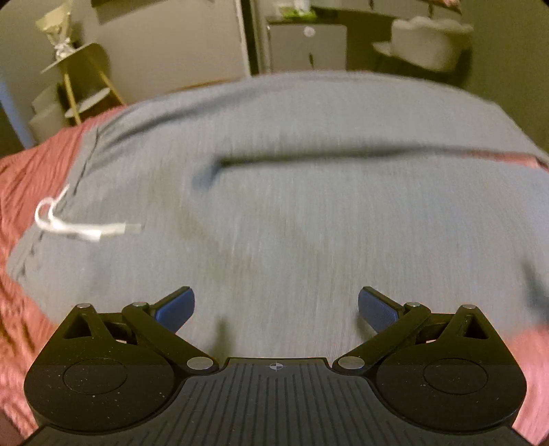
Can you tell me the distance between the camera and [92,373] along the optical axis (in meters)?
0.046

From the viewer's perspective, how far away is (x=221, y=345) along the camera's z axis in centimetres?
18.0

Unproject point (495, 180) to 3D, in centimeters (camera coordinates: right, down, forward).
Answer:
(30.8, -6.8, 26.5)

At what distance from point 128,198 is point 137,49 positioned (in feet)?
5.749

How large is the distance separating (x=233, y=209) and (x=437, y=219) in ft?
0.698

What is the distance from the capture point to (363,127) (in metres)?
0.326

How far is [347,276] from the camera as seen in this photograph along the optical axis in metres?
0.204

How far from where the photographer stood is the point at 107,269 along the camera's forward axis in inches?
8.56

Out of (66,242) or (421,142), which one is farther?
(421,142)

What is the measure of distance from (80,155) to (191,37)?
1.482 meters

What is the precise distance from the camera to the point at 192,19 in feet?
3.863

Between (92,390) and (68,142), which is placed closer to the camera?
(92,390)

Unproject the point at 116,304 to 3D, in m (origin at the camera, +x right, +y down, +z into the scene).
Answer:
(-0.147, 0.069, 0.195)

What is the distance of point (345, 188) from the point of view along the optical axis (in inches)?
10.30

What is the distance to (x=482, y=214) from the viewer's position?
240 millimetres

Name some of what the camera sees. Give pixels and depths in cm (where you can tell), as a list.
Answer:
- gold tiered shelf (89, 102): 121.4 cm
- pink ribbed bedspread (24, 178)
- white drawstring (72, 228): 24.0 cm

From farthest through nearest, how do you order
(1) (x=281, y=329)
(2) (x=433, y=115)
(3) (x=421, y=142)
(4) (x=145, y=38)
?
(4) (x=145, y=38) > (2) (x=433, y=115) > (3) (x=421, y=142) > (1) (x=281, y=329)

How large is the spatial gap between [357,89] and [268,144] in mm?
259
